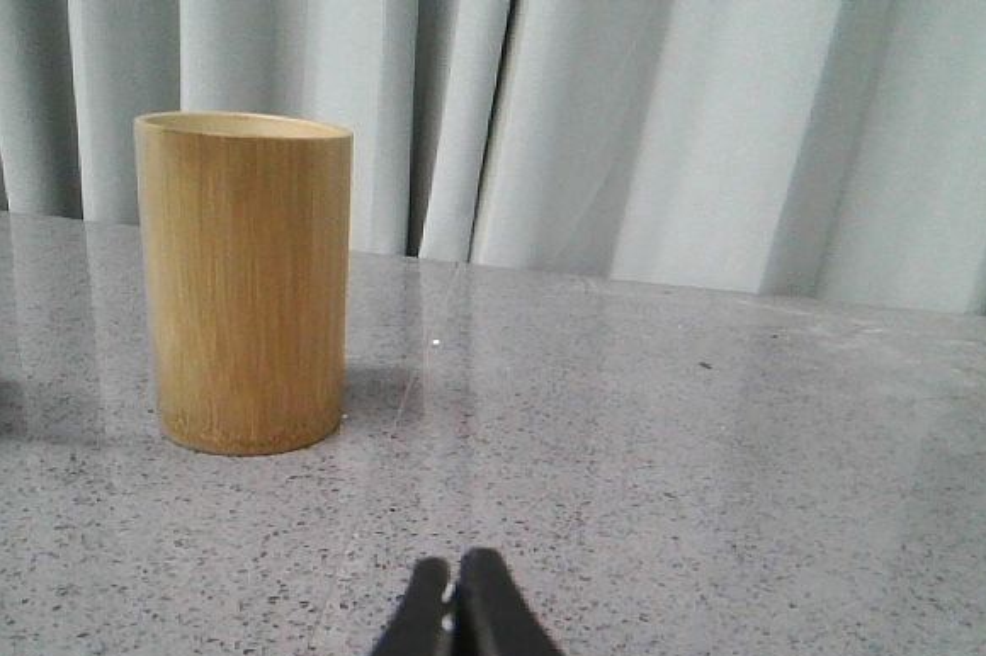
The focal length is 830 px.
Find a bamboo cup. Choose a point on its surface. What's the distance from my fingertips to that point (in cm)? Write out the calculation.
Where the fingertips would meet: pixel (476, 617), depth ≈ 11.7 cm
Bamboo cup: pixel (249, 284), depth ≈ 31.6 cm
Forward = object depth - fingertip depth = 31.6 - 11.7 = 19.9 cm
Right of the fingertips ≈ -8.1 cm
Down from the fingertips ≈ -7.1 cm
Total distance = √(forward² + right² + down²) = √(19.9² + (-8.1)² + (-7.1)²) = 22.6 cm
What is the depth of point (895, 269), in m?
0.68
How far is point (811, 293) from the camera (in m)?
0.70
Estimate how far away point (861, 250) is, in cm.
68.3
